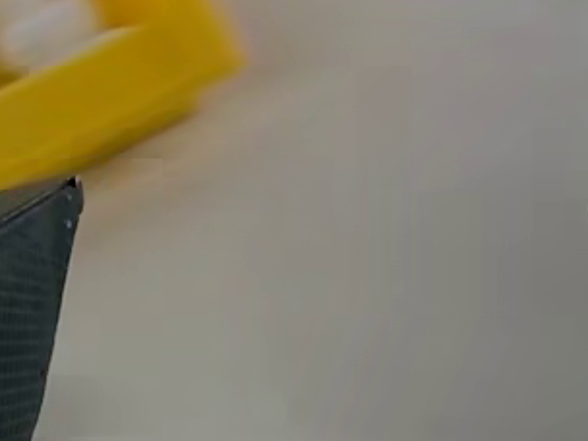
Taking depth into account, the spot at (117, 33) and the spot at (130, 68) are 1.2cm apart.
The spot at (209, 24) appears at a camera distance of 24.3cm.
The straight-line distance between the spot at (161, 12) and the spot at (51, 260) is 16.9cm.
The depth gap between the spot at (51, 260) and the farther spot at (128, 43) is 15.0cm.
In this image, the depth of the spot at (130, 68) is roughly 24.1cm.
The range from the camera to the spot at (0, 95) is 23.3cm.
